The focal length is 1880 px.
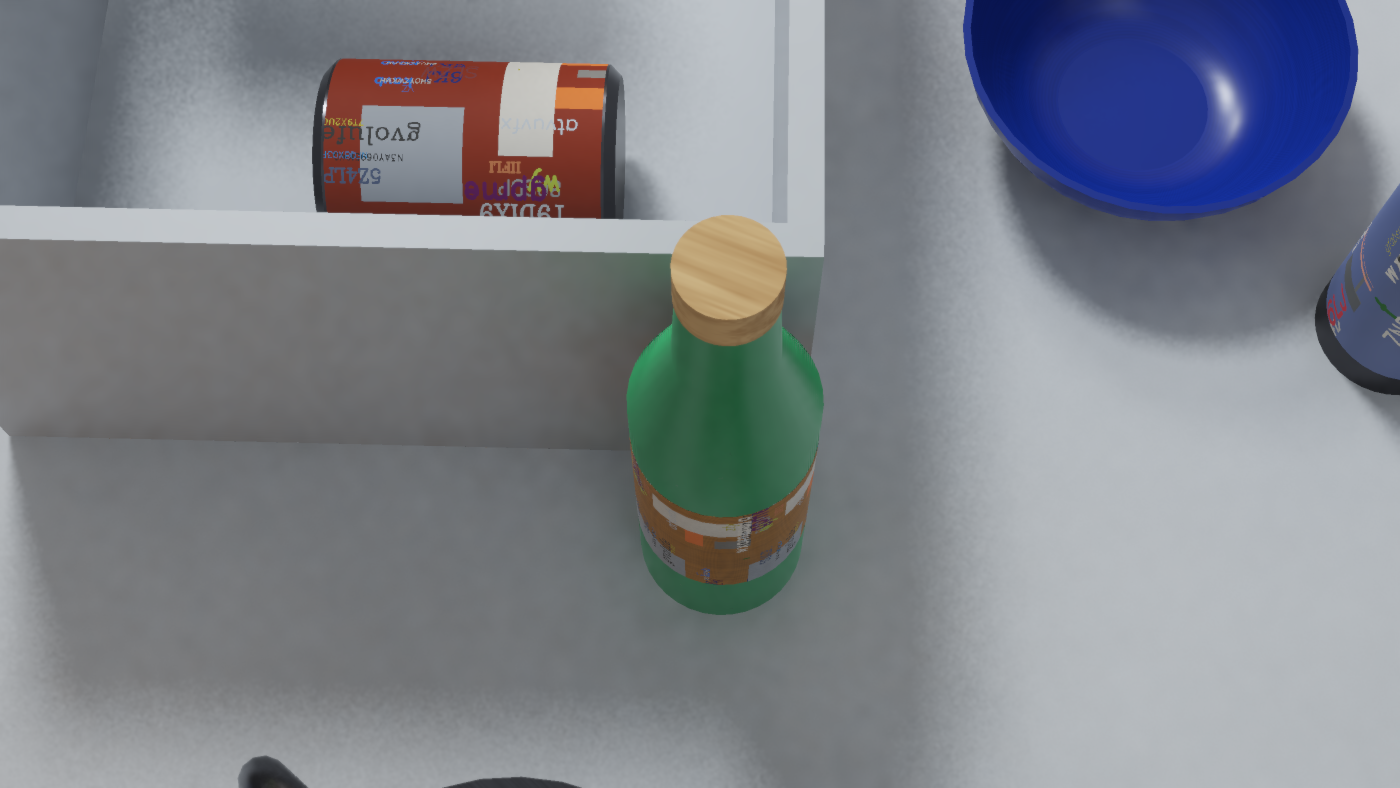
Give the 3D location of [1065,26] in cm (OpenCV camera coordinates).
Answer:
(15.0, -15.1, 77.1)

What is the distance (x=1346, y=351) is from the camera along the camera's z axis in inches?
27.90

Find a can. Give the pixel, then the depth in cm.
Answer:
(470,139), 67.5 cm

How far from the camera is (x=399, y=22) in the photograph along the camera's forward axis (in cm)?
77.8

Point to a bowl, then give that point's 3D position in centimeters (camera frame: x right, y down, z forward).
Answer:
(1163, 96), at (18.9, -12.1, 76.3)

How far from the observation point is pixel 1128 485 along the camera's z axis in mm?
705

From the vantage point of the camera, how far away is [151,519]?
0.701m

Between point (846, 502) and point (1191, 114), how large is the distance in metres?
0.218

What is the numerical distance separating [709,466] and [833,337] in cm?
19.0

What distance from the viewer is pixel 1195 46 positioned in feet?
2.526

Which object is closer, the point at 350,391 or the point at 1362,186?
the point at 350,391

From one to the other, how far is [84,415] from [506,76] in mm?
199

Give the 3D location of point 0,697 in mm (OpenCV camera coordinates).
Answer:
(-252, 109, 676)

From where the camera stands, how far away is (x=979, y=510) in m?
0.701

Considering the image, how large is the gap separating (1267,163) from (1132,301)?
7.4 centimetres

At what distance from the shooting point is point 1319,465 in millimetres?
708

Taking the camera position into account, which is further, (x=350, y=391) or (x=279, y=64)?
(x=279, y=64)

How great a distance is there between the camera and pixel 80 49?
0.750 m
